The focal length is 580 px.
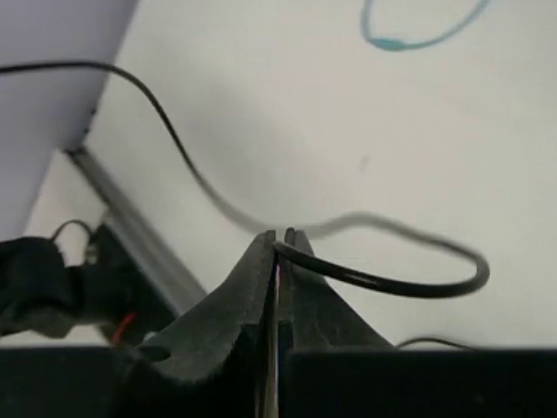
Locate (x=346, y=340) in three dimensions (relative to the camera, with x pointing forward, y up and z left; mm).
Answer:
(80, -18, -9)

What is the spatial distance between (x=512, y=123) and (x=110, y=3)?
0.591m

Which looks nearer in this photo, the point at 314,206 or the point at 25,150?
the point at 314,206

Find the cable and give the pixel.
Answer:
(147, 93)

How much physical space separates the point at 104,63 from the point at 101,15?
6.7cm

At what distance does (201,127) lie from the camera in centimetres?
58.4

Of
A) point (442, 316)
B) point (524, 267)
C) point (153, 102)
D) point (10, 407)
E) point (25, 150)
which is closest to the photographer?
point (10, 407)

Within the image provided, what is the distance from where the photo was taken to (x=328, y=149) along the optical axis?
18.03 inches

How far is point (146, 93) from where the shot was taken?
665 mm

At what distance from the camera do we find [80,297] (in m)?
0.583

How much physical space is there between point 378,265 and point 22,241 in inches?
13.63

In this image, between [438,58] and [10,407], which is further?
[438,58]

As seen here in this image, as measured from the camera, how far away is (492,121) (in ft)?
1.183

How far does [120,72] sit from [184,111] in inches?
6.45

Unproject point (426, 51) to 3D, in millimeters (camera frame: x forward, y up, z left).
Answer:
(401, 113, -106)

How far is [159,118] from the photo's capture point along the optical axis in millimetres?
642

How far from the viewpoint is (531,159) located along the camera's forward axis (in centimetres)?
34.0

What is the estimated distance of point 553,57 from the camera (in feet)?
1.099
